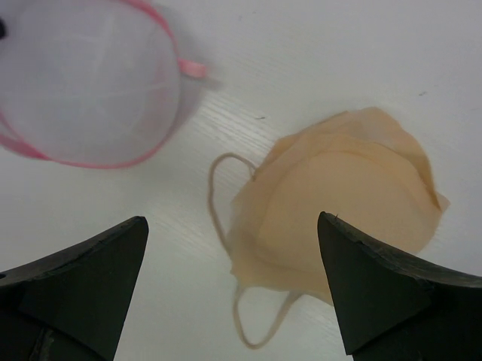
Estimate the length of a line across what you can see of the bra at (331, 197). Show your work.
True span ≈ 17.6 cm
Opposite edges: (230, 258), (419, 145)
Apparent span = √((419 − 230)² + (258 − 145)²) = 220 px
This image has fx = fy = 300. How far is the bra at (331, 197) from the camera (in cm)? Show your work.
Depth = focal length × true span / apparent span = 300 × 17.6 / 220 = 24.0 cm
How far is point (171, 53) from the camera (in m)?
0.299
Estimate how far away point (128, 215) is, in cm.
31.3
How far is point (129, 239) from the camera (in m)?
0.125
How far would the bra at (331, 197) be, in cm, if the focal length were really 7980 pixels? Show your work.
Depth = focal length × true span / apparent span = 7980 × 17.6 / 220 = 638.4 cm
